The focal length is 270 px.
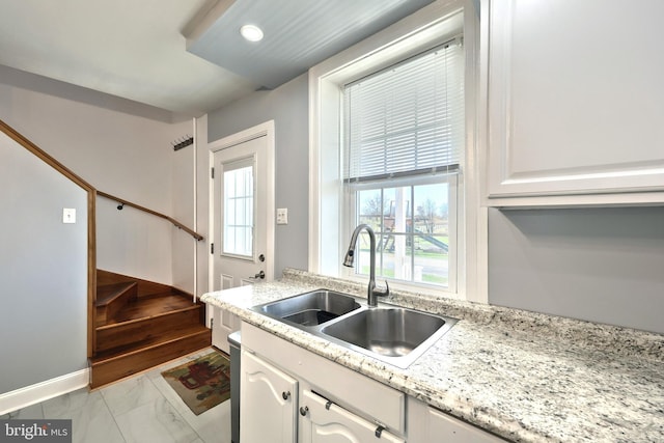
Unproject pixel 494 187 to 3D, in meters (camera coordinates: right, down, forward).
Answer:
(0.51, -0.11, 0.83)

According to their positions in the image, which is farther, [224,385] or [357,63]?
[224,385]

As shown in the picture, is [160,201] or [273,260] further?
[160,201]

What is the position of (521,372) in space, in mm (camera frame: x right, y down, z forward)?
(511, 409, 720)

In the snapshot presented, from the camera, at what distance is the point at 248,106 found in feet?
7.64

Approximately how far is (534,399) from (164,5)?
88.9 inches

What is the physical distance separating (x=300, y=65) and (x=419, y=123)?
0.92 m

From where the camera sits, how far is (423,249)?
4.82 ft

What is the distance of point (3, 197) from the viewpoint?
1771 mm

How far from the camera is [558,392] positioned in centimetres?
64

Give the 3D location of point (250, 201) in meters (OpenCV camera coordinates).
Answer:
(-0.72, -0.17, 2.36)

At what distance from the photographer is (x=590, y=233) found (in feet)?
2.97

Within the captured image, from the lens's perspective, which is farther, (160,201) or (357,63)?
(160,201)

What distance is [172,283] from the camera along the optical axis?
135 inches

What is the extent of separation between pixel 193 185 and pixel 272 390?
2.61 meters

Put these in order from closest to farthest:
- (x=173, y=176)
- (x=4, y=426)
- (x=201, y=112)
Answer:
1. (x=4, y=426)
2. (x=201, y=112)
3. (x=173, y=176)

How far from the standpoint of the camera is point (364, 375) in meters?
0.78

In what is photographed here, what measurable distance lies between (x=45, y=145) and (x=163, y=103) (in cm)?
127

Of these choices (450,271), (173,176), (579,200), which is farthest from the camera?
(173,176)

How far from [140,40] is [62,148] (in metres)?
1.93

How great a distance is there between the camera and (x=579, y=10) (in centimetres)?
71

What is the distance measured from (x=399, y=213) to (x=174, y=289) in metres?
3.10

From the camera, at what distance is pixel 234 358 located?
4.78 feet
